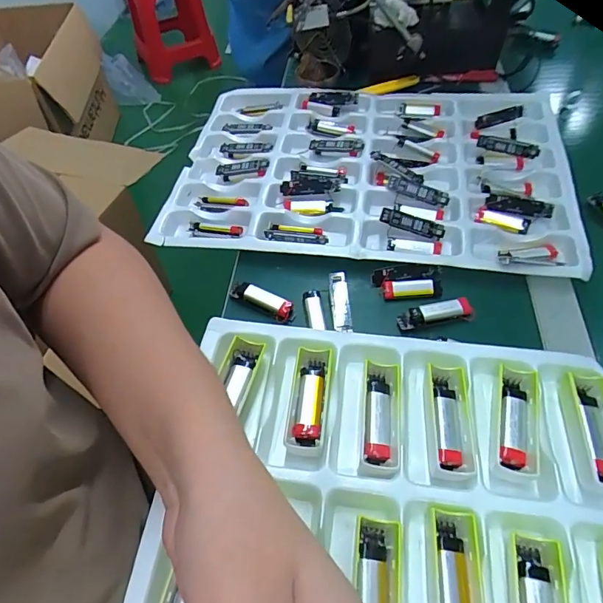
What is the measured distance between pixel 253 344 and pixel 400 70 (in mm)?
522

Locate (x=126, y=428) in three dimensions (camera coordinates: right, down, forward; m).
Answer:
(-0.097, 0.071, 0.247)

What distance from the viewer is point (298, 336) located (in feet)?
1.196

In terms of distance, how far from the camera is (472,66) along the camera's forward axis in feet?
2.231

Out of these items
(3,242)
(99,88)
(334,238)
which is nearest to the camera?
(3,242)

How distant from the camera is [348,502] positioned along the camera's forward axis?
29.7 centimetres

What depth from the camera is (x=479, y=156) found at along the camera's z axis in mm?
561

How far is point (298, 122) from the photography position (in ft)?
2.028

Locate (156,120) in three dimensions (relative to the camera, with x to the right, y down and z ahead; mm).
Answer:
(-740, -925, 2264)

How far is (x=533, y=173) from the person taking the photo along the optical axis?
0.529m

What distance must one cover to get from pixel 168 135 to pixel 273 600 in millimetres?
2291

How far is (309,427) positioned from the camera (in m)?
0.315

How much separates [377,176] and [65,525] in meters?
0.463

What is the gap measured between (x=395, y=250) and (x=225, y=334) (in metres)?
0.198

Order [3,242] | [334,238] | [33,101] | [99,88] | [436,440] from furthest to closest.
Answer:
[99,88] → [33,101] → [334,238] → [436,440] → [3,242]

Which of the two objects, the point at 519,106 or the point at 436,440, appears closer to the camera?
the point at 436,440

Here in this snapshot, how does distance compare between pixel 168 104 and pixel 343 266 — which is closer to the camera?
pixel 343 266

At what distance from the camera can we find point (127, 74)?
243.5cm

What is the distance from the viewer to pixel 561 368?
34.2 cm

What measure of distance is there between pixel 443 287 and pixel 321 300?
0.122 m

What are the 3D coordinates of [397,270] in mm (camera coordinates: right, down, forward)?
(97, -31, 450)

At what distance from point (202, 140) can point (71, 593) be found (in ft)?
1.726
